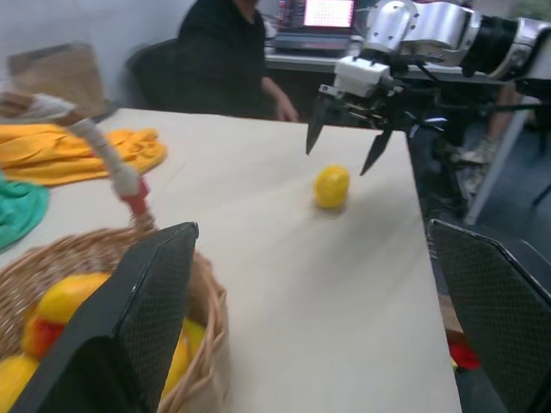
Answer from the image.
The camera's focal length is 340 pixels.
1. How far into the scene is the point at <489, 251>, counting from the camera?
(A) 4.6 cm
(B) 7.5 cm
B
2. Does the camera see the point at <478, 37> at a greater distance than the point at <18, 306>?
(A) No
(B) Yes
B
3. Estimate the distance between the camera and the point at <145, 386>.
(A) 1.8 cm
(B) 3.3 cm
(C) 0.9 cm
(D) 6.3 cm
D
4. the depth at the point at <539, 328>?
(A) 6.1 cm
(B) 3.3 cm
A
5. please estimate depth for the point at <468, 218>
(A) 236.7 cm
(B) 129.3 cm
B
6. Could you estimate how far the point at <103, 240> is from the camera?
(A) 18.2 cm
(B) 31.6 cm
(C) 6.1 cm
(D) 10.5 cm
B
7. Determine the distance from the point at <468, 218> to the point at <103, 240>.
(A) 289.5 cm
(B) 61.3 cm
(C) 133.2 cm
C
